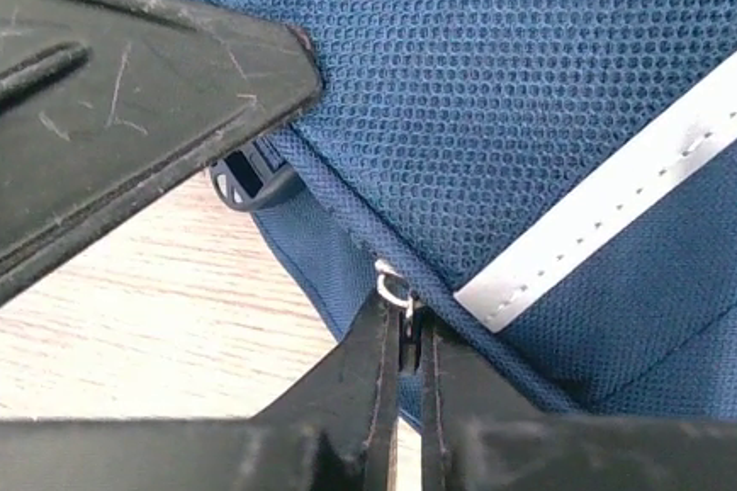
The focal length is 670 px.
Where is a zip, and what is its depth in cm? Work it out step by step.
Pixel: (394, 291)
Endpoints: (392, 267), (419, 358)
Apparent size = sqrt((419 - 392)^2 + (358 - 267)^2) = 95 px
Actual size: about 1.7 cm
Depth = focal length * actual size / apparent size = 670 * 1.7 / 95 = 12.0 cm
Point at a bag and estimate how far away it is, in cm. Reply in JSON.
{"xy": [639, 114], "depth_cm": 10.1}
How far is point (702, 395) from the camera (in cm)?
11.8
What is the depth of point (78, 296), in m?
0.283
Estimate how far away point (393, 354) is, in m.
0.110
